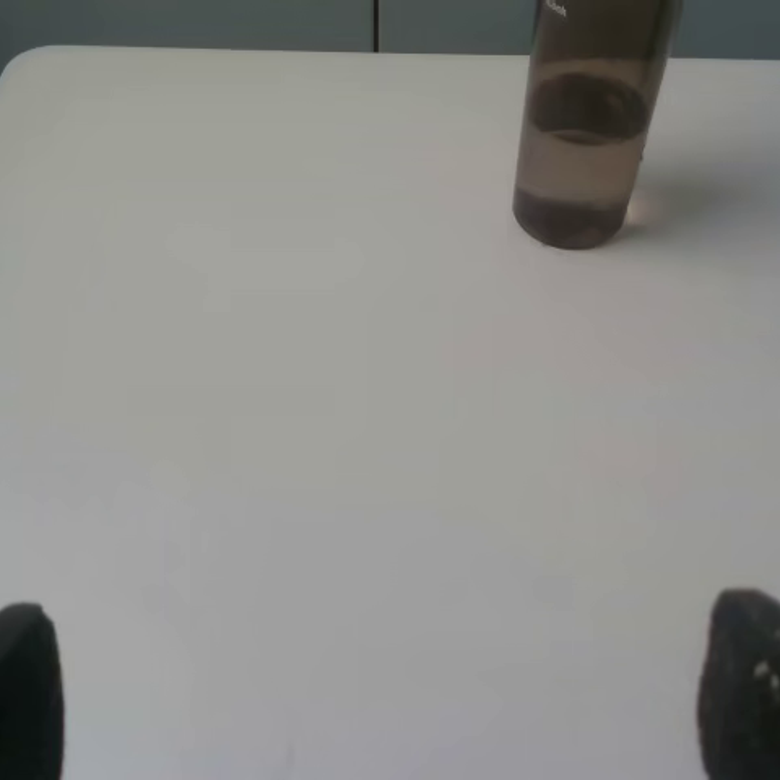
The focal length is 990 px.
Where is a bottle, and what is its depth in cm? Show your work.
Position in the image: (582, 147)
Endpoints: (524, 111), (647, 128)
Apparent size = √((647 - 524)² + (128 - 111)²) = 124 px
Real size ≈ 5.4 cm
Depth = focal length · real size / apparent size = 990 · 5.4 / 124 = 43.1 cm
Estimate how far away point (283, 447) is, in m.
0.39
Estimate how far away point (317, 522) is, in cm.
36.4
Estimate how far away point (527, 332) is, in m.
0.43
